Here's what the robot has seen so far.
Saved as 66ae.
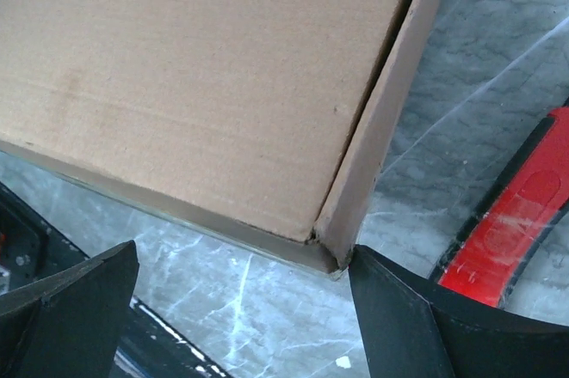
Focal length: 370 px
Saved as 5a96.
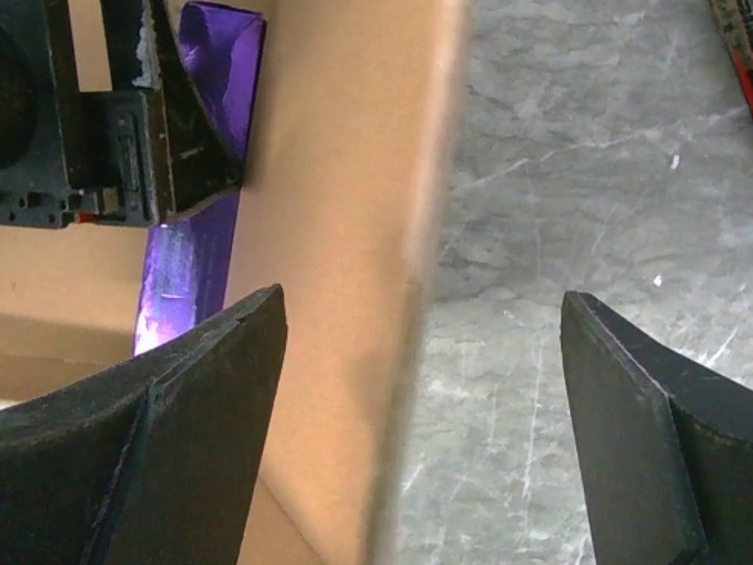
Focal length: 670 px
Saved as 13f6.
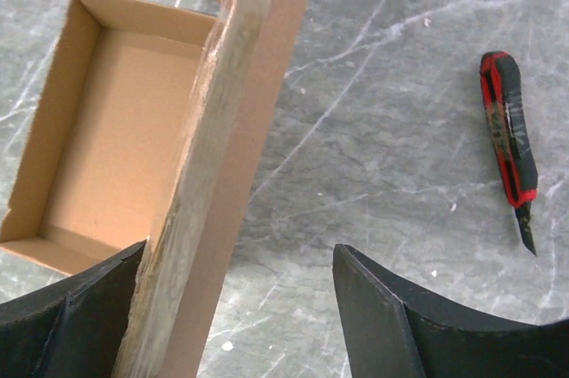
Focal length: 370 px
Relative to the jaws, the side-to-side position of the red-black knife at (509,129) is 23.0 centimetres to the right.
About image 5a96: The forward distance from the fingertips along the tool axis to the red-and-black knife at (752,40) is 21.5 centimetres.
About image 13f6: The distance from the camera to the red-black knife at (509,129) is 33.1 centimetres.
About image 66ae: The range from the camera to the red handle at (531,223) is 17.2 centimetres.
